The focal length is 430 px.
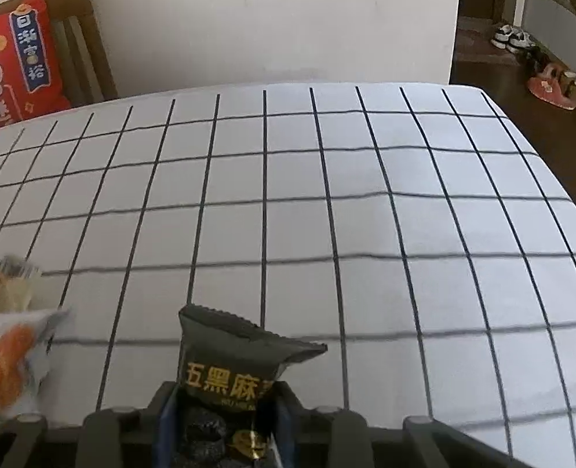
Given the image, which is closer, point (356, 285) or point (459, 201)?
point (356, 285)

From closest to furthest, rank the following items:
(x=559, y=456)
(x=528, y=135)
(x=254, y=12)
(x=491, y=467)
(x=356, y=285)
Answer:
(x=491, y=467) → (x=559, y=456) → (x=356, y=285) → (x=254, y=12) → (x=528, y=135)

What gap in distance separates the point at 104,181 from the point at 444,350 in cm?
24.0

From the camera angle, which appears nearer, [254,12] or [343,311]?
[343,311]

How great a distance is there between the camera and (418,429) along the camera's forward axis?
8.2 cm

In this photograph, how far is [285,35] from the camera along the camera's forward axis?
92.5 centimetres

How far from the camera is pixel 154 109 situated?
0.34 metres

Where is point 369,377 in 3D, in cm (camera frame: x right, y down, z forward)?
(3.8, 6.3, 18.2)

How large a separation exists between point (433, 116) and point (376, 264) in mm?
158

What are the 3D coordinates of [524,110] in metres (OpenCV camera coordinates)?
(1.080, -0.582, 1.698)

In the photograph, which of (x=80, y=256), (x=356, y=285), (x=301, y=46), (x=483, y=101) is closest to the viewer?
(x=356, y=285)

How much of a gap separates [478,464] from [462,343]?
13.1 centimetres

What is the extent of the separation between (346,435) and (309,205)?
0.18m

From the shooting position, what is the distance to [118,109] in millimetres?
346

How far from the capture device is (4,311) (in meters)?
0.18

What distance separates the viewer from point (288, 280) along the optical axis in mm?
219

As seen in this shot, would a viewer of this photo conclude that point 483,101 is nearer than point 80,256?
No

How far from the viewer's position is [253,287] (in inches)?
8.53

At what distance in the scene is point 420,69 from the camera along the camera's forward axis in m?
1.01

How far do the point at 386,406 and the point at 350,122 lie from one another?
0.21 meters

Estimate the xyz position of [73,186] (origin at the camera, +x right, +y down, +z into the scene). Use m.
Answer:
(-0.151, -0.037, 0.281)

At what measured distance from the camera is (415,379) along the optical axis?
180 mm

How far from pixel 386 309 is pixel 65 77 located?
93.2cm
